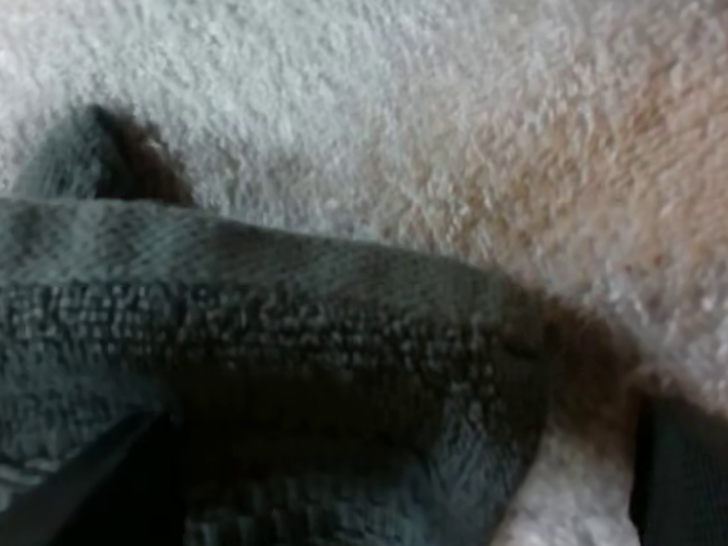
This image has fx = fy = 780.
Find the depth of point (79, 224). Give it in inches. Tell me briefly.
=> Point (79, 224) sits 4.4 in from the camera.
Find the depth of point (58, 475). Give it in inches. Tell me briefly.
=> Point (58, 475) sits 3.4 in from the camera.
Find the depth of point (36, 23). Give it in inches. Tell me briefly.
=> Point (36, 23) sits 6.5 in from the camera.
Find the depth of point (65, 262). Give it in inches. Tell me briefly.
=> Point (65, 262) sits 4.2 in from the camera.
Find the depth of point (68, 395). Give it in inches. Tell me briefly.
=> Point (68, 395) sits 4.1 in from the camera.
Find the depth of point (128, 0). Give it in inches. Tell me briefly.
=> Point (128, 0) sits 5.9 in from the camera.
